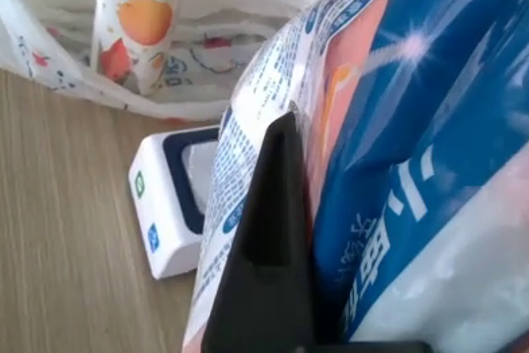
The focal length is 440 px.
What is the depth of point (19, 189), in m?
0.320
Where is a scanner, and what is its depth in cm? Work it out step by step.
Pixel: (174, 197)
Edge pixels: (153, 276), (177, 131)
Size in the image = √((177 − 153)² + (276 − 131)²) = 147 px
Real size ≈ 10.7 cm
Depth = focal length × real size / size in the image = 440 × 10.7 / 147 = 32.0 cm
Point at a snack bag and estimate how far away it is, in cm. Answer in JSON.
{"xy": [477, 159], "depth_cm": 5.2}
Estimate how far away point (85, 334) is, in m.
0.281
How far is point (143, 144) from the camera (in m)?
0.331
